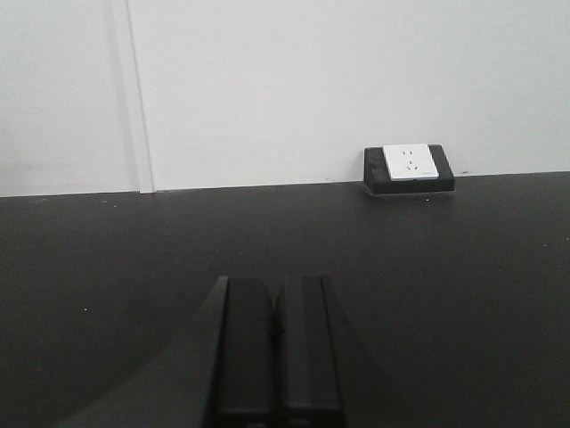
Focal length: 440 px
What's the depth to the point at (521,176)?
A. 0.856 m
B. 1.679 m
A.
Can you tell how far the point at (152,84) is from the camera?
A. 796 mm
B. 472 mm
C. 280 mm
A.
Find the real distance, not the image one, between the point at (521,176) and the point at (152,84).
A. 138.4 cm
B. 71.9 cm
B.
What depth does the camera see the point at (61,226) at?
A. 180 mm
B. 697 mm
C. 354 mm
B.
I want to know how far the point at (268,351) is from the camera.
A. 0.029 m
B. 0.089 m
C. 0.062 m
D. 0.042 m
B.
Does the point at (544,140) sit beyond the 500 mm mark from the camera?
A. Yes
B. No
A.
